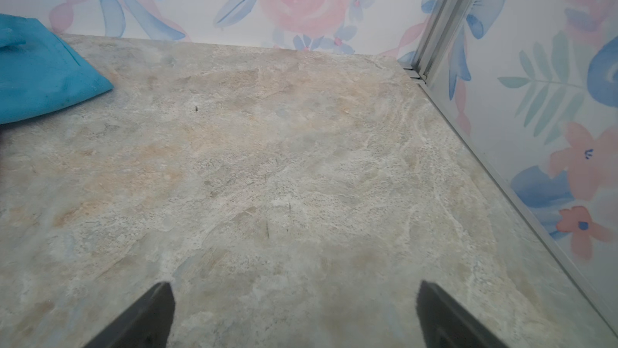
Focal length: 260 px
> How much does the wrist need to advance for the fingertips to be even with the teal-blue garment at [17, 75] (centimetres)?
21.5 cm
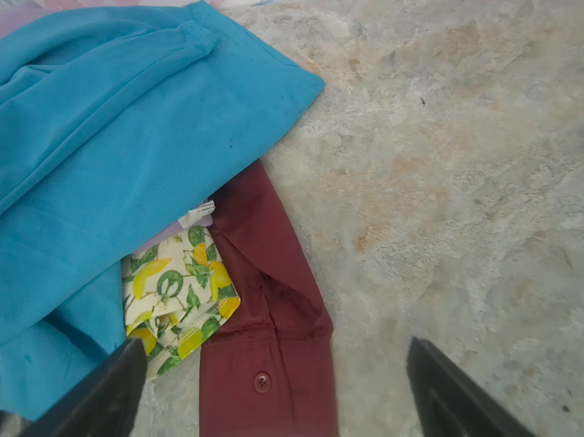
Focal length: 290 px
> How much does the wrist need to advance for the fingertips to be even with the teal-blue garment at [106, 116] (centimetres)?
16.1 cm
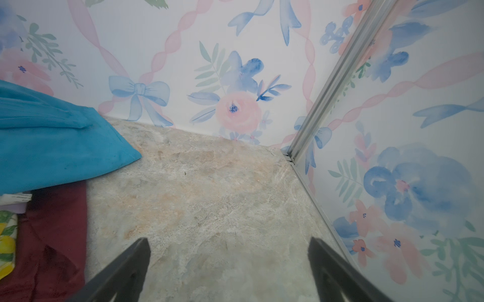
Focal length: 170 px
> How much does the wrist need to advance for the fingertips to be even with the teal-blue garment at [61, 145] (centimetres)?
19.3 cm
